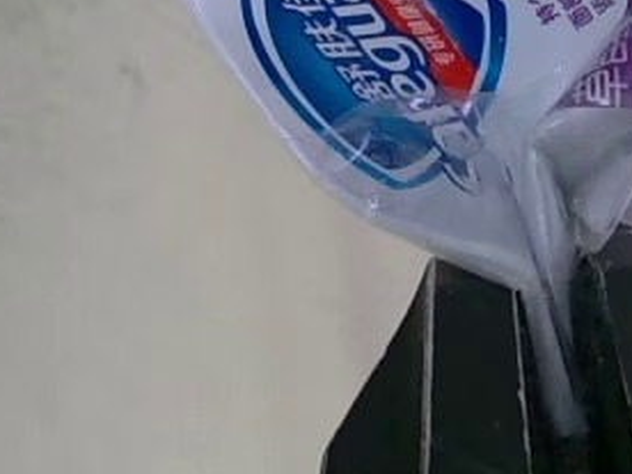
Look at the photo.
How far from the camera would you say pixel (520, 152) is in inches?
Roughly 3.5 inches.
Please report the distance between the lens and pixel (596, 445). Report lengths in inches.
Looks like 2.7 inches.
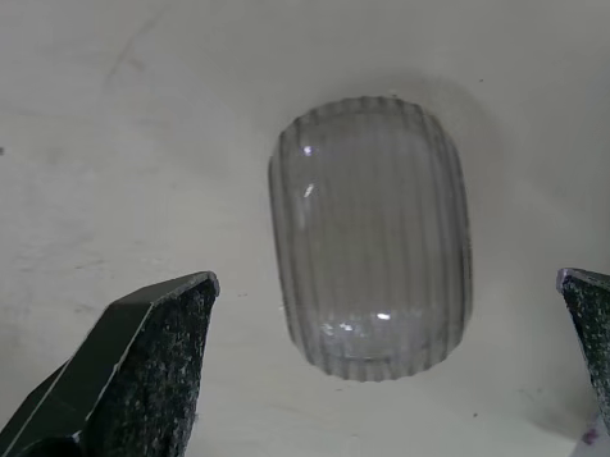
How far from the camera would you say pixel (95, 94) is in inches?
Roughly 5.1 inches.
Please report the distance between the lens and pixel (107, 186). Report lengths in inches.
Looks like 5.2 inches.
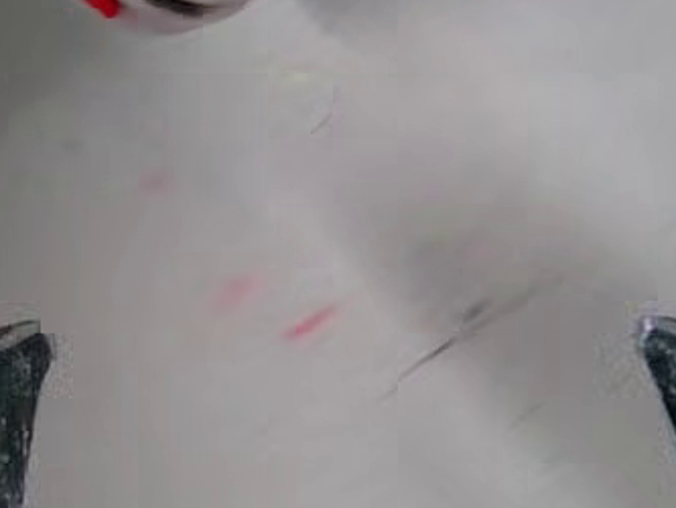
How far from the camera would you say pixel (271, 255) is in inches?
Roughly 6.3 inches.
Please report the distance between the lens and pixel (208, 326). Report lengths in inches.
Looks like 6.2 inches.
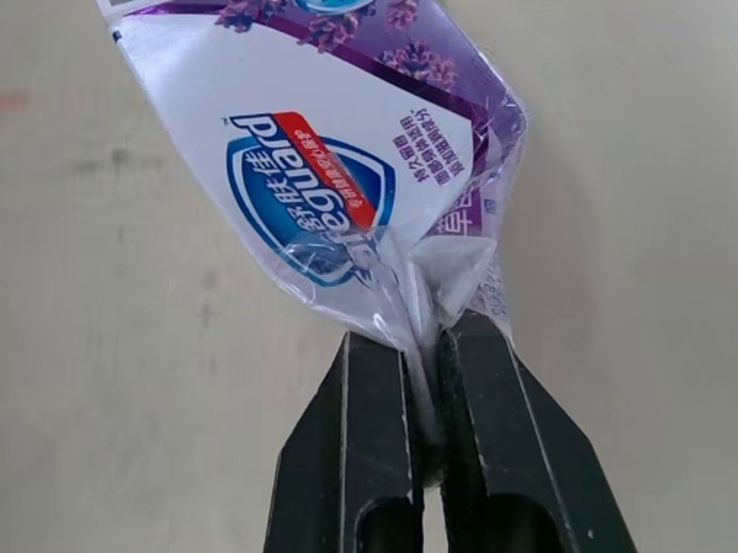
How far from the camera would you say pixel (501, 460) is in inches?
Roughly 2.4 inches.
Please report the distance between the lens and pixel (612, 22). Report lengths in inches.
Looks like 7.1 inches.
